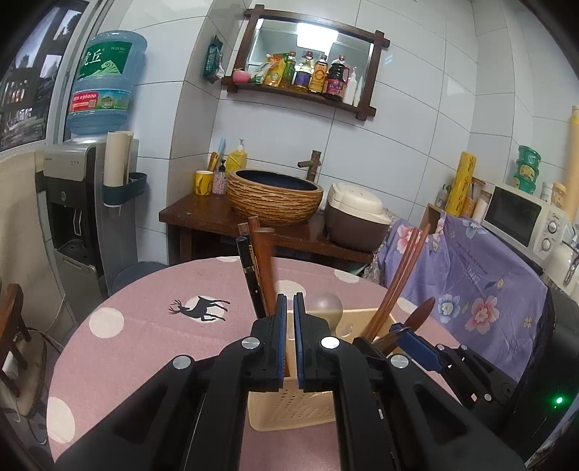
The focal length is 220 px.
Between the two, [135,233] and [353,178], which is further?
[353,178]

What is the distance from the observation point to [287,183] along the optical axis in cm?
100.0

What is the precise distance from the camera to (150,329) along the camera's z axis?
28.2cm

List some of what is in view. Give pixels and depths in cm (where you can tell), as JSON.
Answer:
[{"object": "water dispenser", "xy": [72, 217]}, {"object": "purple flowered cloth", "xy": [470, 271], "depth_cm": 72.0}, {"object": "rice cooker", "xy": [356, 217], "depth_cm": 67.0}, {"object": "microwave", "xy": [525, 221]}, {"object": "woven-look basin", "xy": [275, 197], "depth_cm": 70.9}]

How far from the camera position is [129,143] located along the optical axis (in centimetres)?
48.0

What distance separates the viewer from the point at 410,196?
1.130 metres

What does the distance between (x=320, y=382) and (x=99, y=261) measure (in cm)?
84.9

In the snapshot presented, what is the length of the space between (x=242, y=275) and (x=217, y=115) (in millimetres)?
905

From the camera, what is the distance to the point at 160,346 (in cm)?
26.4

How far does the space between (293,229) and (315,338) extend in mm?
719

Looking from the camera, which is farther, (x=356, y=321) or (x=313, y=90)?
(x=313, y=90)

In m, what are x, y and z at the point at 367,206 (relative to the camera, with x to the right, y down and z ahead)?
(0.242, -0.115, 0.664)

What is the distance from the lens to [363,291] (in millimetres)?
528

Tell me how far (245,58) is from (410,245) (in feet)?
3.796

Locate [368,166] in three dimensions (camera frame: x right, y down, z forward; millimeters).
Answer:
(414, -400, 1070)

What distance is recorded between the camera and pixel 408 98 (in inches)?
35.00

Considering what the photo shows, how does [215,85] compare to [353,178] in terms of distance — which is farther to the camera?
[353,178]

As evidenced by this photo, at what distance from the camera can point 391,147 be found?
40.13 inches
